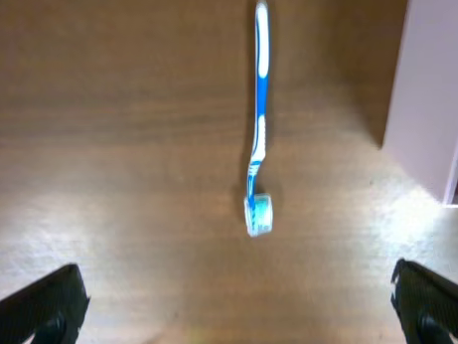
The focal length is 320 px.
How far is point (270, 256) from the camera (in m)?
0.324
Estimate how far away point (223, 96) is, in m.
0.261
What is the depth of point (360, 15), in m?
0.238
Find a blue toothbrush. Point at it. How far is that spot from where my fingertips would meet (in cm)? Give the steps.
Where the fingertips would meet: pixel (240, 280), depth: about 9.5 cm
Blue toothbrush: pixel (258, 209), depth: about 28.8 cm
Forward = object depth - fingertip depth = 28.8 - 9.5 = 19.3 cm
Right of the fingertips: about 1.4 cm
Down from the fingertips: about 0.5 cm
Straight-line distance = sqrt(forward^2 + right^2 + down^2) = sqrt(19.3^2 + 1.4^2 + 0.5^2) = 19.4 cm
